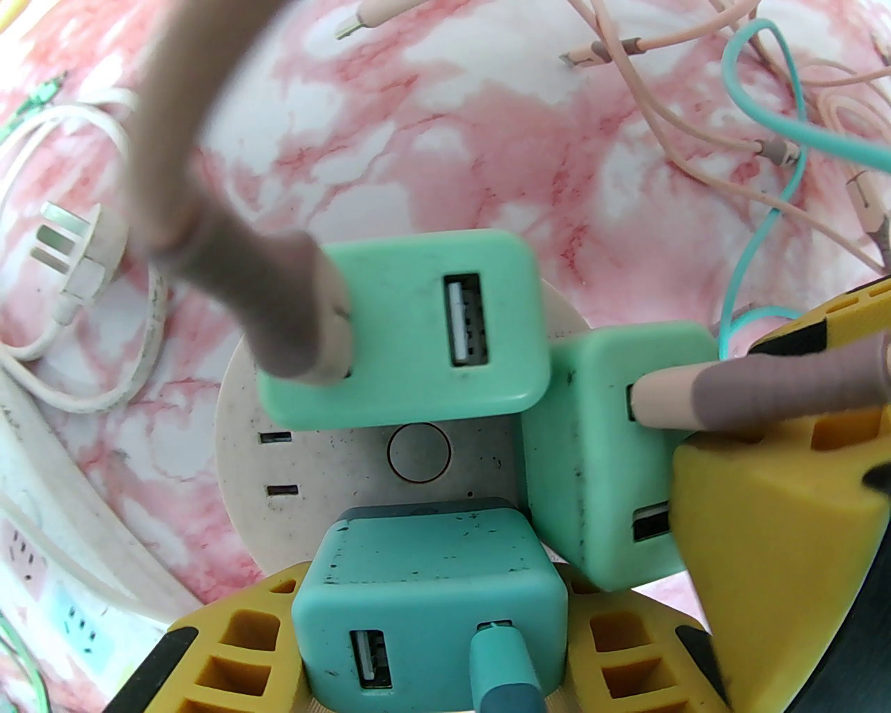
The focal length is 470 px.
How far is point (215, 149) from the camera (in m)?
0.14
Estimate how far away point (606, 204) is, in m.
0.13
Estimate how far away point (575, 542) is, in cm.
6.7
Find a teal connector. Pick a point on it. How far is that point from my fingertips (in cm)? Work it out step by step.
Where the fingertips would meet: pixel (407, 575), depth ≈ 9.2 cm
Teal connector: pixel (450, 335), depth ≈ 6.0 cm
Ahead = object depth − fingertip depth = 6.0 − 9.2 = -3.2 cm
Right of the fingertips ≈ 0.7 cm
Down from the fingertips ≈ -4.9 cm
Straight-line distance = √(ahead² + right² + down²) = √((-3.2)² + 0.7² + (-4.9)²) = 5.9 cm
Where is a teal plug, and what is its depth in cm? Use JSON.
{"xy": [404, 592], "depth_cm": 5.7}
